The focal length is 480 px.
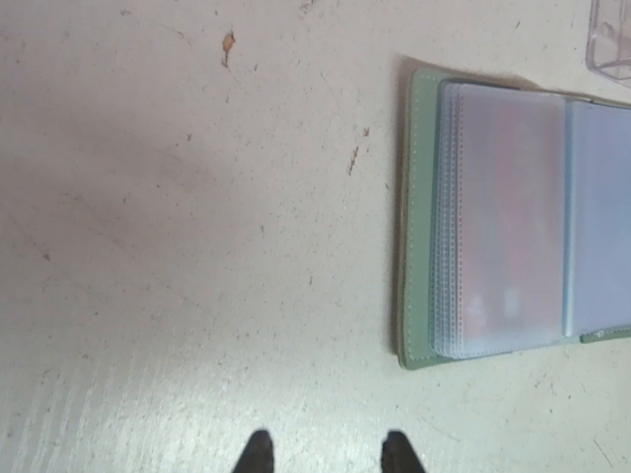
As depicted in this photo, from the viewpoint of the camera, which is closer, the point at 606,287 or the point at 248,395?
the point at 248,395

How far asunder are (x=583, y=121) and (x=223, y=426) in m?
0.186

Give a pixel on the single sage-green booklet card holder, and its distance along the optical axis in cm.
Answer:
(419,212), 17.9 cm

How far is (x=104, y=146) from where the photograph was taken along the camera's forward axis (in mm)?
141

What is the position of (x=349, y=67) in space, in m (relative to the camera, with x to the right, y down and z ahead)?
(0.013, -0.058, 0.170)

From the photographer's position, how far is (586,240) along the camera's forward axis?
0.697 ft

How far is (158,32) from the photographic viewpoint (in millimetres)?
144

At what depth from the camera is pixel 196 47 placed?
148 mm

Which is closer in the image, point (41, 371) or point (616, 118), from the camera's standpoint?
point (41, 371)

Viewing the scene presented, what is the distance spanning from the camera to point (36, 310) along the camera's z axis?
13.8 cm

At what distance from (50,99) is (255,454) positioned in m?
0.106

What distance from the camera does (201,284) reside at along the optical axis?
0.155 m

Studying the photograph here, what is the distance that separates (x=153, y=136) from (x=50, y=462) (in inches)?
3.57

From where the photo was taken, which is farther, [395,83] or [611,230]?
[611,230]

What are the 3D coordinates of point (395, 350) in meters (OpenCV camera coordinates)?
(0.031, 0.039, 0.188)

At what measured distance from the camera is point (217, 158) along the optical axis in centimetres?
15.4

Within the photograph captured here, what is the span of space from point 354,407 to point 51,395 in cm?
9.8

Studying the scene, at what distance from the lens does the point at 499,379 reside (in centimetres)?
21.0
